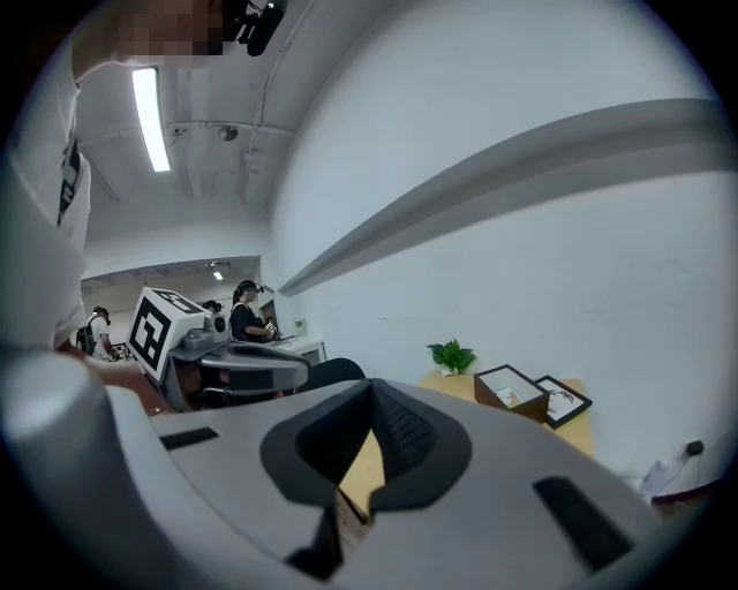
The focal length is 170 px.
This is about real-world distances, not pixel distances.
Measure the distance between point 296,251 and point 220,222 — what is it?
230.2 centimetres

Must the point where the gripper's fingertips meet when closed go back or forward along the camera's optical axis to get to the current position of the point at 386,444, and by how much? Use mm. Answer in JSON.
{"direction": "back", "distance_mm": 29}

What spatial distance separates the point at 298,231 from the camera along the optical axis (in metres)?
1.588

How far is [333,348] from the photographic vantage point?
165.0cm

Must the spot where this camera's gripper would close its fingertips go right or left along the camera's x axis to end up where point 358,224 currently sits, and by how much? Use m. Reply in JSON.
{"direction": "left", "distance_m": 0.059}

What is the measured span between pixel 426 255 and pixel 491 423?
2.545ft

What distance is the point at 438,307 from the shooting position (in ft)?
2.447

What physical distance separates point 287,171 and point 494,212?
235.0 centimetres

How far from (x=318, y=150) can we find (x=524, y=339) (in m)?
1.754

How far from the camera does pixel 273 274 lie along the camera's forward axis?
9.356ft

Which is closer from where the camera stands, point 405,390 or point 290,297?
point 405,390

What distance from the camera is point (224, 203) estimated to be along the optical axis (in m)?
2.494

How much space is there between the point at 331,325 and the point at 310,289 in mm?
544

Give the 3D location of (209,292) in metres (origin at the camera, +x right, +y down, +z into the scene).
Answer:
(-4.815, -0.058, 4.088)

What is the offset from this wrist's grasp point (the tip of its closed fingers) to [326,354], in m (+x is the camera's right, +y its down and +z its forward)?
(-0.472, 0.603, 1.696)

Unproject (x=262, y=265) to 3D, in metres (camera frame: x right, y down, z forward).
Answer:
(-1.939, -0.508, 2.796)

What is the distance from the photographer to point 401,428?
0.069 meters

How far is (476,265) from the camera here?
0.596 meters

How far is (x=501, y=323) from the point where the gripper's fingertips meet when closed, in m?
0.655

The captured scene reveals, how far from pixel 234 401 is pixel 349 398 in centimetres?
14.9

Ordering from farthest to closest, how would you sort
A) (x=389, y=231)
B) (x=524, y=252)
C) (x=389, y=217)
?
(x=389, y=231), (x=389, y=217), (x=524, y=252)

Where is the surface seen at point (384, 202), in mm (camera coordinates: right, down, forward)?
(58, -393, 692)

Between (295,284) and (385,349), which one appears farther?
(295,284)

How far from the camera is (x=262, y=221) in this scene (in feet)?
9.392

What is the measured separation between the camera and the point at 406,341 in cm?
91.8

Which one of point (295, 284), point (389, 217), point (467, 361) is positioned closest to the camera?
point (467, 361)

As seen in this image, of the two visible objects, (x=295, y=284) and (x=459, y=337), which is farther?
(x=295, y=284)
